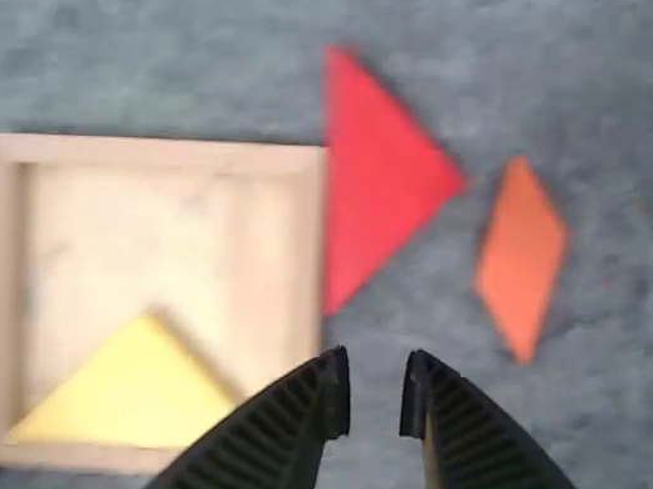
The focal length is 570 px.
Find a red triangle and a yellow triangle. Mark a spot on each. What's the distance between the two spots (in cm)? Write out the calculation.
Red triangle: at (393, 176), depth ≈ 21.3 cm
Yellow triangle: at (141, 392), depth ≈ 22.2 cm
Gap across the image ≈ 12.8 cm
Depth gap = 22.2 - 21.3 = 0.9 cm
Straight-line distance = √(gap across the image² + depth gap²) = √(12.8² + 0.9²) = 12.8 cm
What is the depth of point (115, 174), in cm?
21.9
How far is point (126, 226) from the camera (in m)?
0.220
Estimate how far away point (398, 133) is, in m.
0.211
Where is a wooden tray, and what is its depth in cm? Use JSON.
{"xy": [110, 231], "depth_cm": 22.1}
